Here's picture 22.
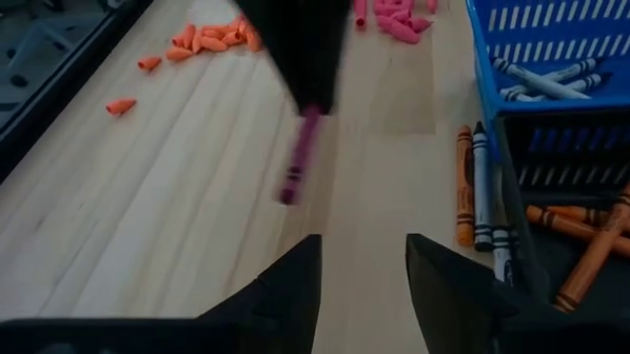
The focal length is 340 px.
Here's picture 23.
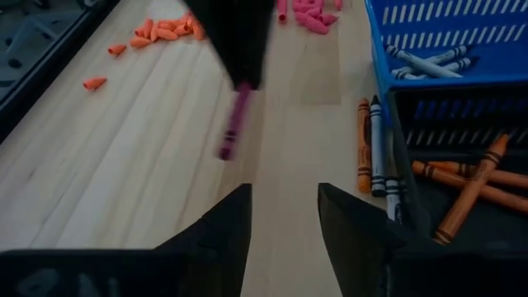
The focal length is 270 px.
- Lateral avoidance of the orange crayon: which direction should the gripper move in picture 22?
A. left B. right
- A
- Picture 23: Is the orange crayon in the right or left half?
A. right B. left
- A
